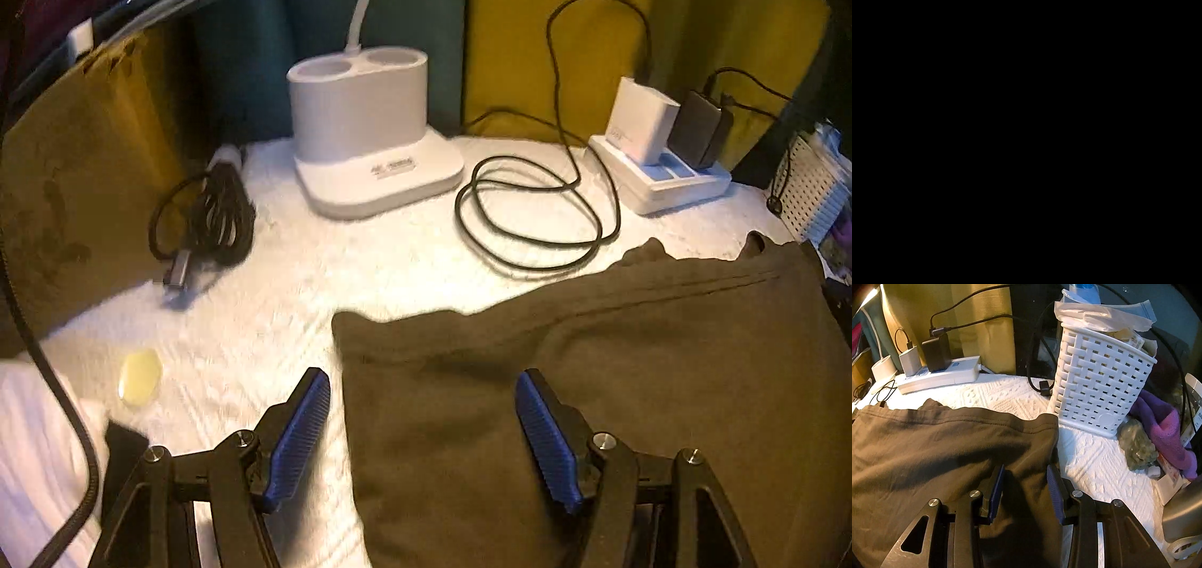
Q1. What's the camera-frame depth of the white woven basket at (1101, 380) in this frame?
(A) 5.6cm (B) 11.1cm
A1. B

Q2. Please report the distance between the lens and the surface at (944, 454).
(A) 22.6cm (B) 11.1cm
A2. B

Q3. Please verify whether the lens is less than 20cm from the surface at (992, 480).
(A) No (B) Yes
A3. B

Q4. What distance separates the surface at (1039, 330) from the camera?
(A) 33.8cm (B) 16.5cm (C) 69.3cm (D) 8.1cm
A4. B

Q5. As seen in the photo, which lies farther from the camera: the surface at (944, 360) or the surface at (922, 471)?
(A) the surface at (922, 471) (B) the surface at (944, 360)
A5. B

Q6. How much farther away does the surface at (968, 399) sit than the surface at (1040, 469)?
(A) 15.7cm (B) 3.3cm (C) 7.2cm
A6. C

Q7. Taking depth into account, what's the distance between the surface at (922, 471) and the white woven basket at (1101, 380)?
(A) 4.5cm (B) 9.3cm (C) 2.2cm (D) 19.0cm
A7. D

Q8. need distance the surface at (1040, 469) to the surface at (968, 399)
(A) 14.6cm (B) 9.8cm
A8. A

